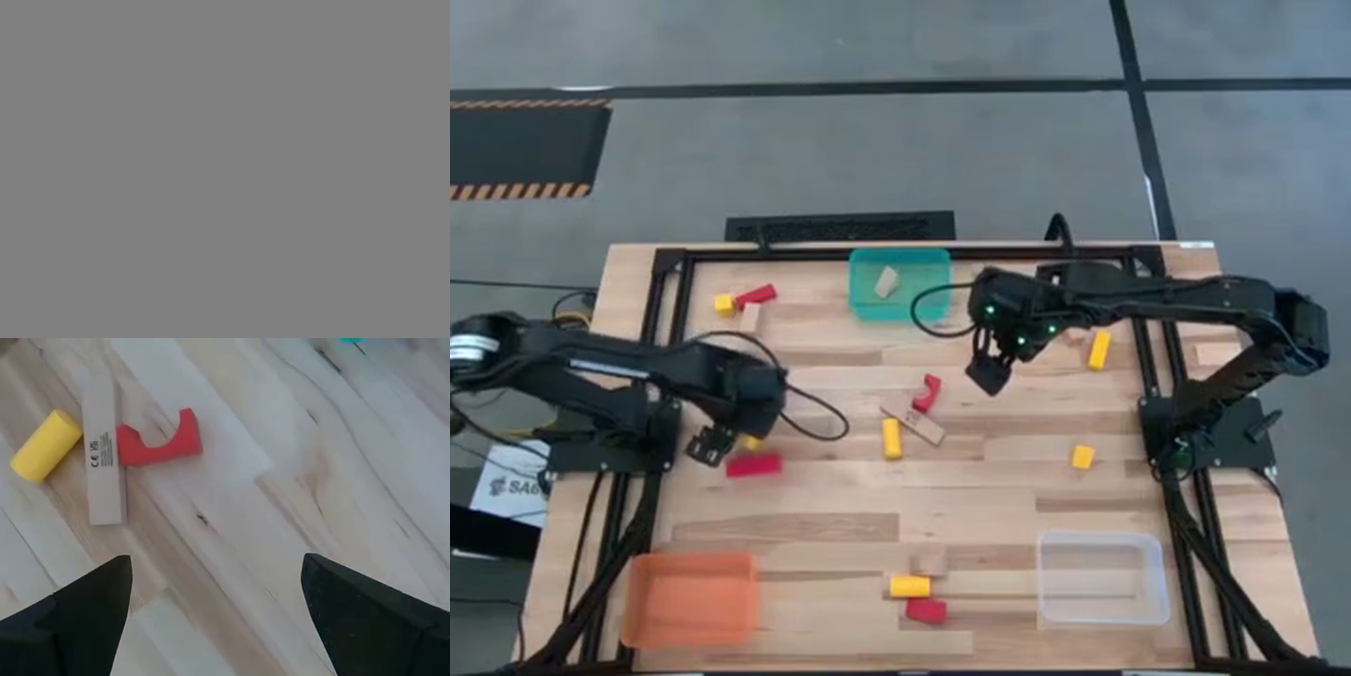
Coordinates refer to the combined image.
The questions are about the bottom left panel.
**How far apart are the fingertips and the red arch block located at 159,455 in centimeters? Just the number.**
15.3

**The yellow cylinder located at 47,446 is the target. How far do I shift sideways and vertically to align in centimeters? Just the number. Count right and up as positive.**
(-12.8, +1.7)

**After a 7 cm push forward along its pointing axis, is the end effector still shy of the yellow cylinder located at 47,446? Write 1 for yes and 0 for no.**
1

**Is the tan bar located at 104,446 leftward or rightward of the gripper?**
left

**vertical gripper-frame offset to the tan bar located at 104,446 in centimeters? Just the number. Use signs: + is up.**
+1.5

